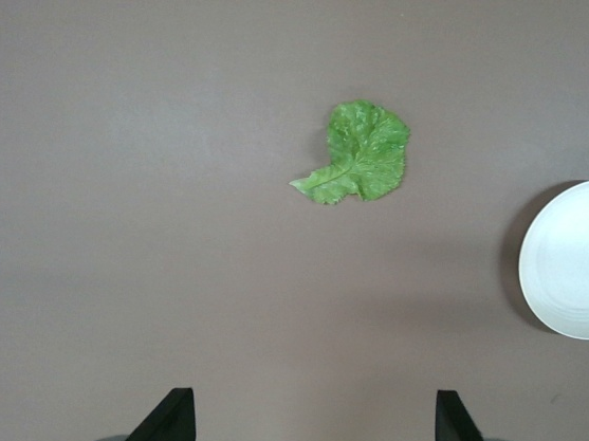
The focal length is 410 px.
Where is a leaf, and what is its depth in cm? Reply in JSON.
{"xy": [366, 134], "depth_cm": 54.3}
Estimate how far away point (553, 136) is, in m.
0.554
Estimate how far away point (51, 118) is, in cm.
54.5
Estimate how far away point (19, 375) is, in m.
0.611
